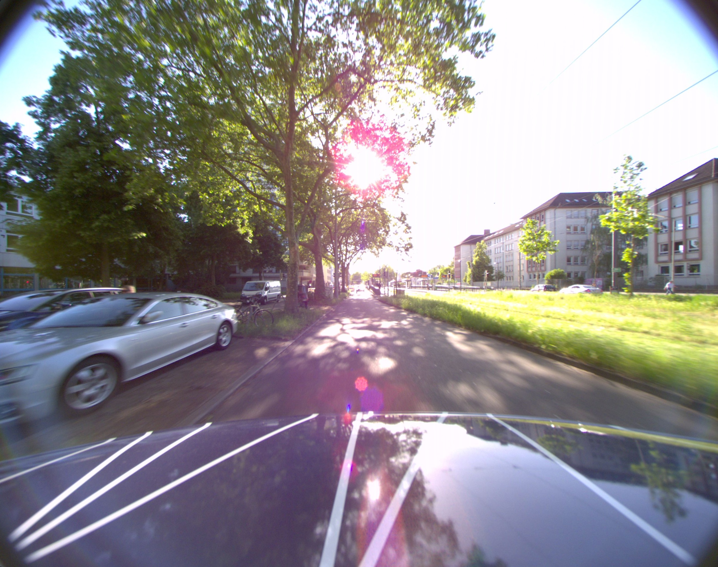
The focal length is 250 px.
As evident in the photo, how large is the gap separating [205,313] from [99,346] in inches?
87.5

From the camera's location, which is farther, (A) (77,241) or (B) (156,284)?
(B) (156,284)

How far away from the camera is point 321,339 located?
7.98m

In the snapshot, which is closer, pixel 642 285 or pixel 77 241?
pixel 77 241

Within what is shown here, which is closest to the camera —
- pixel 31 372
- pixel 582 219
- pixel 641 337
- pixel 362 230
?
pixel 31 372

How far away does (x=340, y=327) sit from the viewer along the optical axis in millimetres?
10005

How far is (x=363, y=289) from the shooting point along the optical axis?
53.3m

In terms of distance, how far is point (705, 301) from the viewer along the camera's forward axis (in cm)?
1087

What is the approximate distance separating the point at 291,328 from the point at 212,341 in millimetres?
3301

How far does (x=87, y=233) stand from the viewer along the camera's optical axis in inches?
532

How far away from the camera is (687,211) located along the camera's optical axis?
112 ft

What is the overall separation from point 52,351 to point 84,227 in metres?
16.1

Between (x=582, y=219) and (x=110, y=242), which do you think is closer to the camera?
(x=110, y=242)

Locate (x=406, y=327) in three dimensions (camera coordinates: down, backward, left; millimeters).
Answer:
(1568, -9591, -1750)

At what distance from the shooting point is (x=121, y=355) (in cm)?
331

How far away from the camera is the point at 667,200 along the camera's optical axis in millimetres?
36426

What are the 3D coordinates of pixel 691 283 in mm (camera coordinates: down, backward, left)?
(-320, -33793, -44385)

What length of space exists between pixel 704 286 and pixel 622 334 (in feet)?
146

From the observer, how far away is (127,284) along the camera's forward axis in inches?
1699

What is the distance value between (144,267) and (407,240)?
854 inches

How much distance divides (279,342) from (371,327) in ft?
12.2

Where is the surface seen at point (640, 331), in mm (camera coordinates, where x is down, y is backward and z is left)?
(1262, -7044, -7837)

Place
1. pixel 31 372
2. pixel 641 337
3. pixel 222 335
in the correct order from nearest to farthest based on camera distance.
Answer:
pixel 31 372 → pixel 222 335 → pixel 641 337
